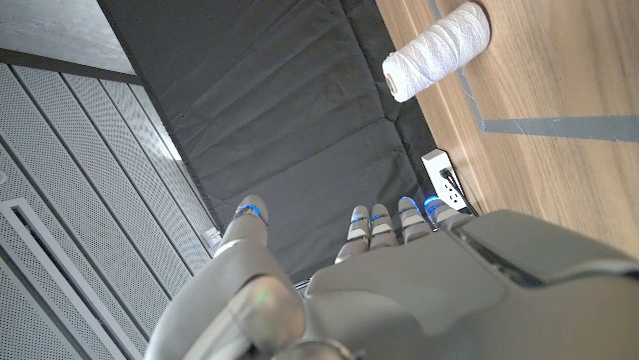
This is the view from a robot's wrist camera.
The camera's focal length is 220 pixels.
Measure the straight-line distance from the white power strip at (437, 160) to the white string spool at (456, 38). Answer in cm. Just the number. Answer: 35.3
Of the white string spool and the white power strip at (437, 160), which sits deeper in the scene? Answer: white power strip
